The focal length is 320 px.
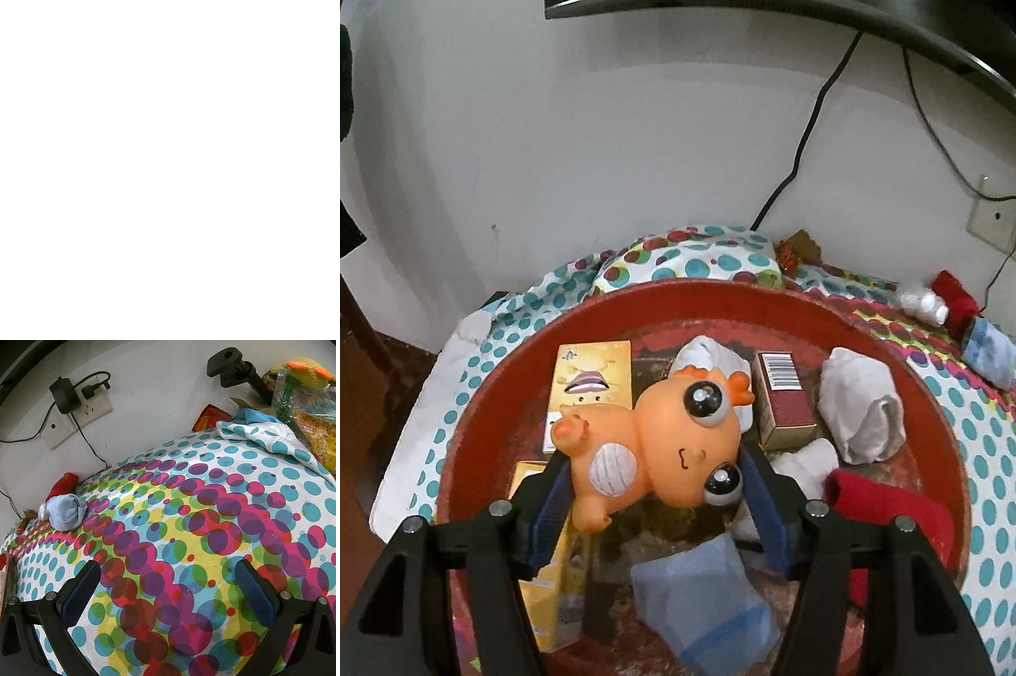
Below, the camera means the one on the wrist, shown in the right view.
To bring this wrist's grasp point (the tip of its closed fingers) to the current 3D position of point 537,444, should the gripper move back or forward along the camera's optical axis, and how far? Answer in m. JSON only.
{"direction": "forward", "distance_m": 0.060}

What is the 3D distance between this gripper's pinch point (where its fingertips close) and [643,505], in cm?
6.4

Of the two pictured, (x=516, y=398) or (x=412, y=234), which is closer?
(x=516, y=398)

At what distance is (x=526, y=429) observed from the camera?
0.642ft

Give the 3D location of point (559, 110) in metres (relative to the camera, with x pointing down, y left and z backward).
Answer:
(-0.310, 0.151, -0.330)

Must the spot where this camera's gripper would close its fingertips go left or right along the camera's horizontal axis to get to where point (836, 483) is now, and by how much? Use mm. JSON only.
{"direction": "right", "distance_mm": 85}

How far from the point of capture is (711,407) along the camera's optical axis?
0.324ft

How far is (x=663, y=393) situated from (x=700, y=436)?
0.020 metres

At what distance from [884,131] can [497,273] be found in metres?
0.686

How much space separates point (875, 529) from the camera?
63mm

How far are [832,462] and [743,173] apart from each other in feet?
1.076

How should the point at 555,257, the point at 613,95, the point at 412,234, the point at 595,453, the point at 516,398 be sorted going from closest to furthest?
the point at 595,453 < the point at 516,398 < the point at 613,95 < the point at 555,257 < the point at 412,234

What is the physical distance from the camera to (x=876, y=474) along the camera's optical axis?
0.174m

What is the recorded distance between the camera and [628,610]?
0.384ft

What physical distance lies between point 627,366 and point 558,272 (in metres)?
0.314

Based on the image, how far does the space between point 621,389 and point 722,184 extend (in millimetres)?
294

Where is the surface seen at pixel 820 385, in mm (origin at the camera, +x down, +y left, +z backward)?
(32, -103, -211)

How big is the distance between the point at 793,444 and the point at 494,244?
0.587 metres

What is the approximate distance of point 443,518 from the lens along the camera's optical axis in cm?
11.0

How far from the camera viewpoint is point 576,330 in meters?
0.235

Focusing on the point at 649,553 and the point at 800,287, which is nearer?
the point at 649,553

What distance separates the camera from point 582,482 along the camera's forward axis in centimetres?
9.4

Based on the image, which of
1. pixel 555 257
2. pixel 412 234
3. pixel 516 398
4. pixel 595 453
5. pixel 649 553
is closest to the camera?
pixel 595 453

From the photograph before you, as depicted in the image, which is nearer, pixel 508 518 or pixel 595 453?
pixel 508 518

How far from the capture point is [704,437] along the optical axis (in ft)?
0.324

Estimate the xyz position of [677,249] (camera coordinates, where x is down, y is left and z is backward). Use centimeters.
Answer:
(-9.1, 0.0, -32.0)

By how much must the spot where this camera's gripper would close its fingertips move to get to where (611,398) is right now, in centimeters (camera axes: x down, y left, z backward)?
(-0.8, 3.1, -5.5)
